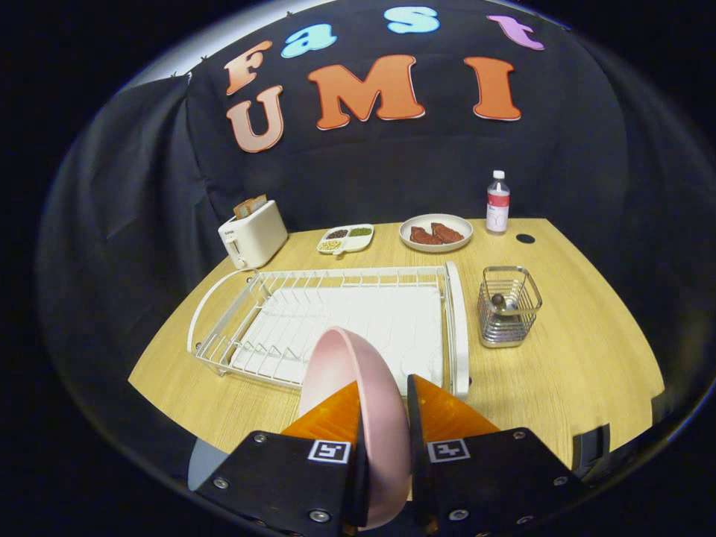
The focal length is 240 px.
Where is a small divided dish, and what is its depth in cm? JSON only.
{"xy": [347, 240], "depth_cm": 66.1}
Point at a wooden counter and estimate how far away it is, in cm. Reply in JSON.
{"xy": [575, 373], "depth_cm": 24.1}
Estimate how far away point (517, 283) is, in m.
0.334
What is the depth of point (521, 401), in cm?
23.5
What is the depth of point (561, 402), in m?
0.214
